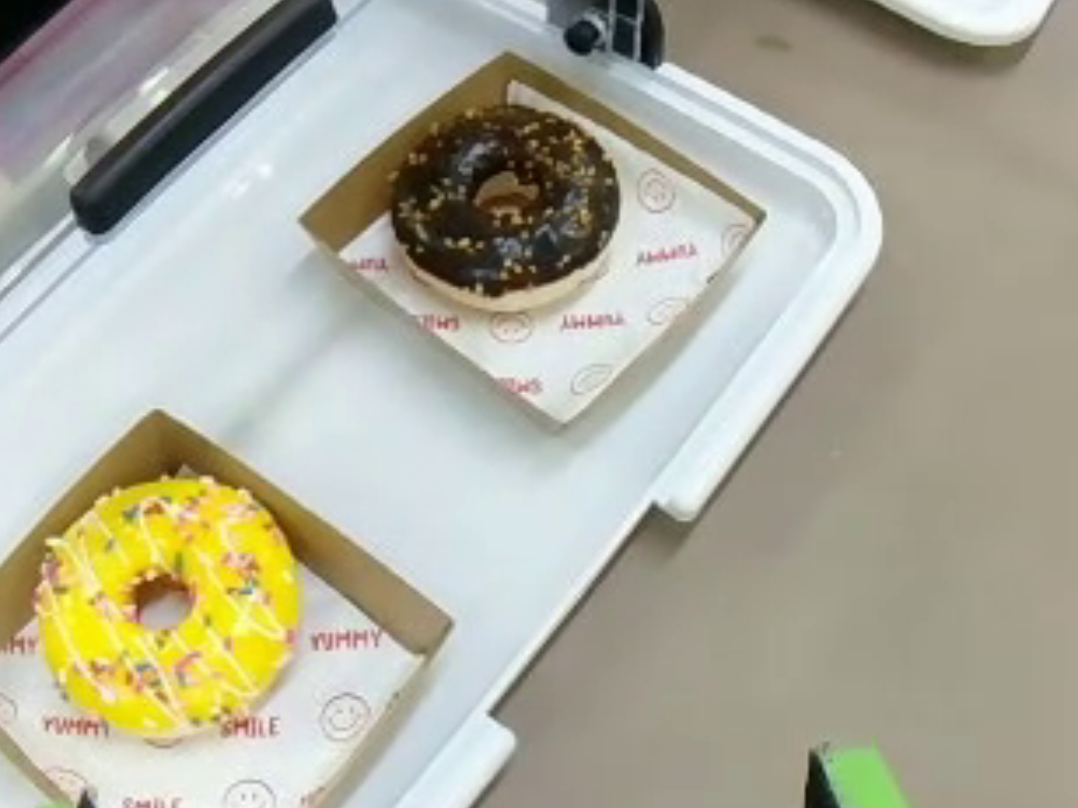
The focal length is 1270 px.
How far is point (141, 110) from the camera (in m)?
0.323
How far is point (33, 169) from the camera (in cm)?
32.3
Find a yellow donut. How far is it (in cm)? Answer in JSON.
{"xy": [201, 536], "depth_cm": 43.4}
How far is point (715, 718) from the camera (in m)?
0.432
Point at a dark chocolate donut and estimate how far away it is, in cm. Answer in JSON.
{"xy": [512, 243], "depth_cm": 48.6}
